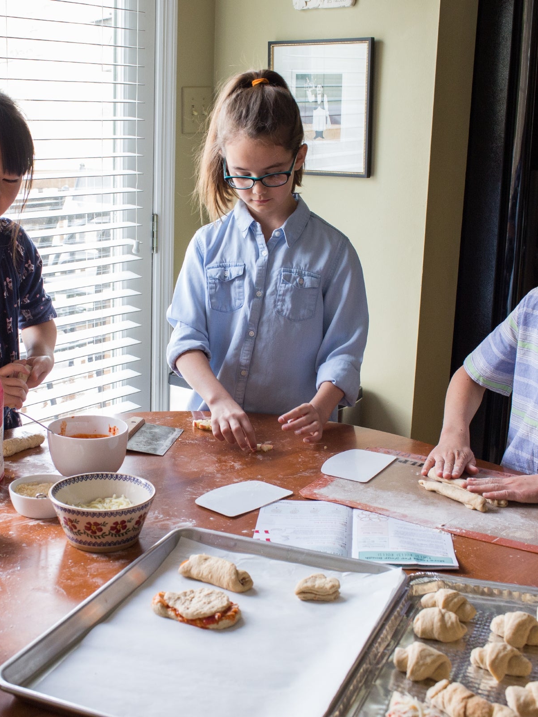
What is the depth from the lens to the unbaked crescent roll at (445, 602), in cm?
97.2
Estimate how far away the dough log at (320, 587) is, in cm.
103.1
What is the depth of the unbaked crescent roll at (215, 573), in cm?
106.8
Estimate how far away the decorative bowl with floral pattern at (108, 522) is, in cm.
113.6
